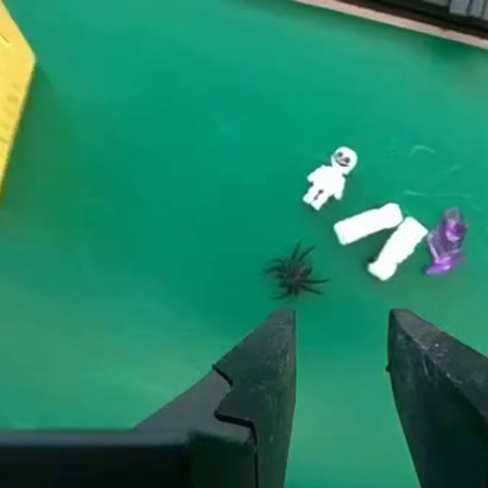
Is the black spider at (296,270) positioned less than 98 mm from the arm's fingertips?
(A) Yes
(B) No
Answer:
(B)
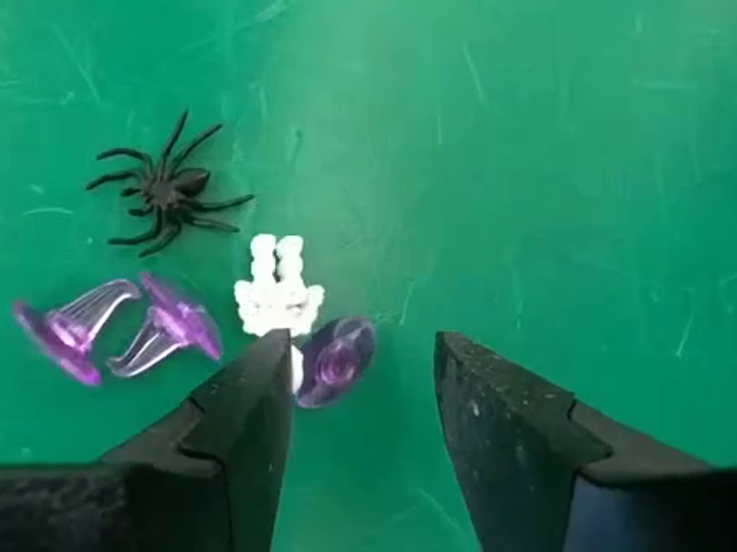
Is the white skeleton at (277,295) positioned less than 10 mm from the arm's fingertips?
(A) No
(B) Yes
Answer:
(A)
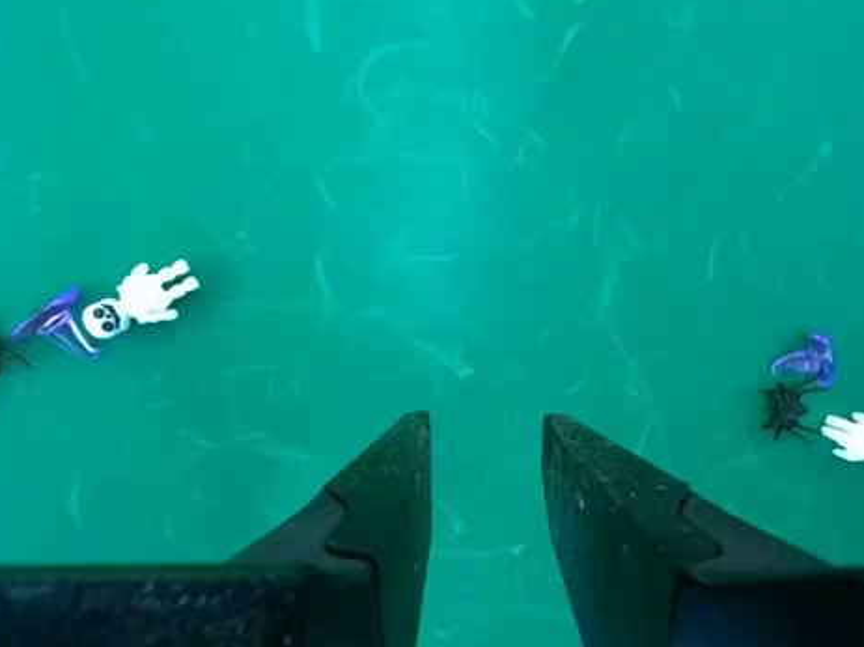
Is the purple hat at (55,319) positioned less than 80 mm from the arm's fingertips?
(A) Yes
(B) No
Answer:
(B)
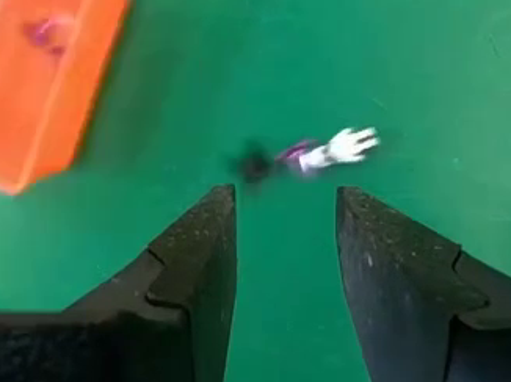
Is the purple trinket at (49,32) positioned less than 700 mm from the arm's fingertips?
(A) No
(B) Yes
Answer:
(B)
